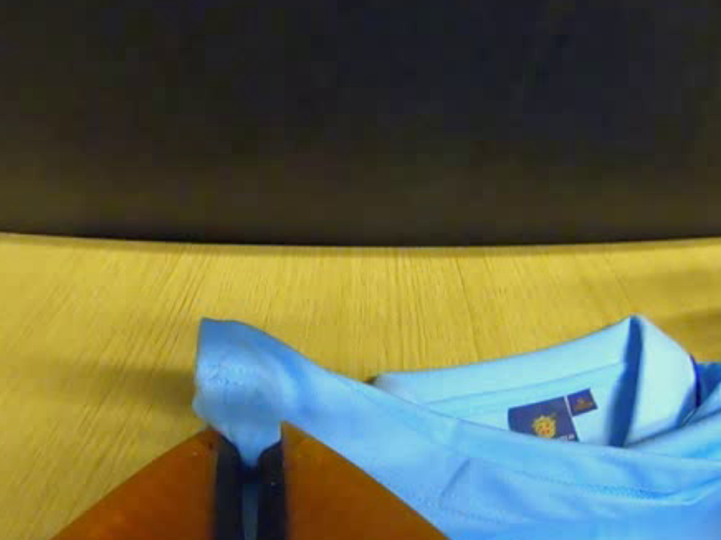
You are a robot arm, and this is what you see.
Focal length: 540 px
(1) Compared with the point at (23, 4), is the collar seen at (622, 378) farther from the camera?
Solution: Yes.
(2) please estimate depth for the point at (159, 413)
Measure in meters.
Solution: The camera is 0.211 m from the point at (159, 413).
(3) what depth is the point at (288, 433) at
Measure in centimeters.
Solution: Depth: 14.0 cm.
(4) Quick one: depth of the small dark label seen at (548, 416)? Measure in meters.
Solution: I'd say 0.222 m.
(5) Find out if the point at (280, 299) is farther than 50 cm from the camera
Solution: No.
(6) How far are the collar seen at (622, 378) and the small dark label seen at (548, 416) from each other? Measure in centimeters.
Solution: Close to 4.5 cm.
